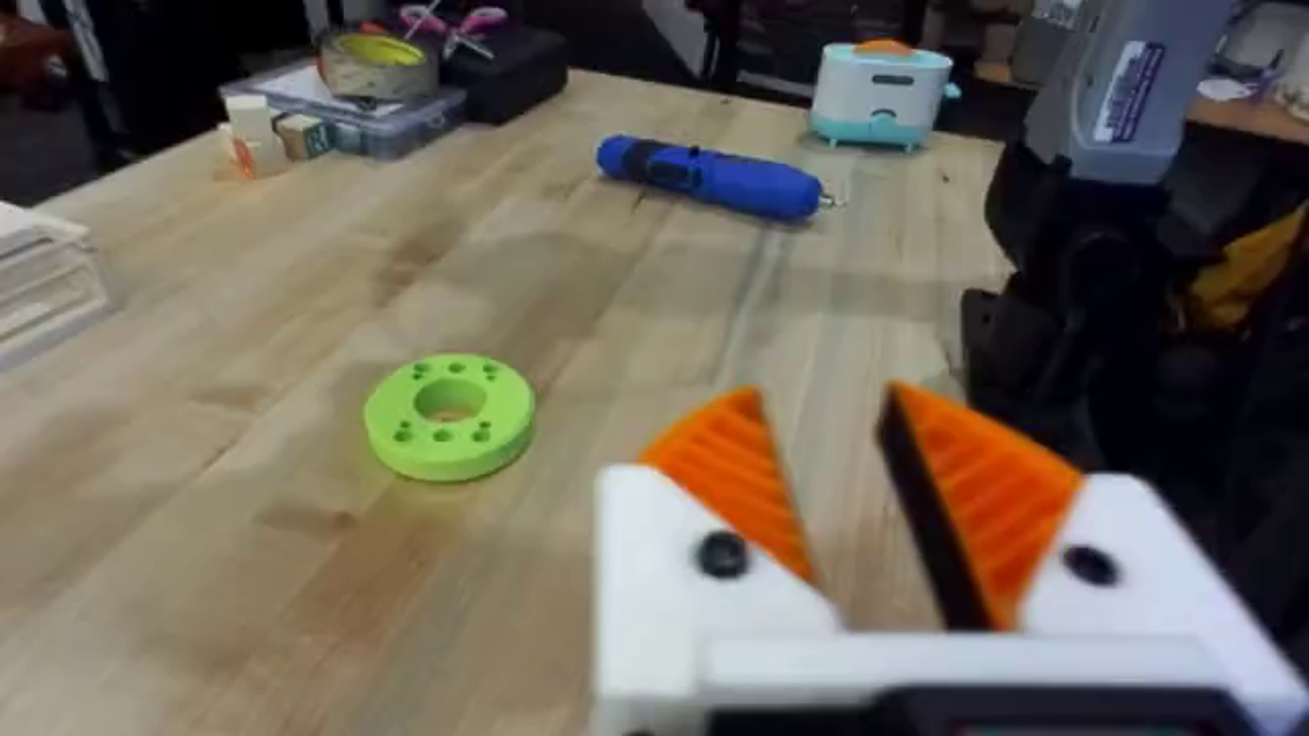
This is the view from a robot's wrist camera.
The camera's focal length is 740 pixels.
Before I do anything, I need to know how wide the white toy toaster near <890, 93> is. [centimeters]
13.0 cm
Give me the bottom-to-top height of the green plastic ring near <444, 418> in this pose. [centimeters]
2.1 cm
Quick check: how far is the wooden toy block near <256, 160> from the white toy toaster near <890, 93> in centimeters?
60.6 cm
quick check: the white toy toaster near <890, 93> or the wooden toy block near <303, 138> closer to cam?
The wooden toy block
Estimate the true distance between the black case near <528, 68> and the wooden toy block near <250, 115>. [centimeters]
29.7 cm
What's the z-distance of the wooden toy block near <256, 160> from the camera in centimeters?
63.2 cm
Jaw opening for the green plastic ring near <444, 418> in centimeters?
8.5 cm
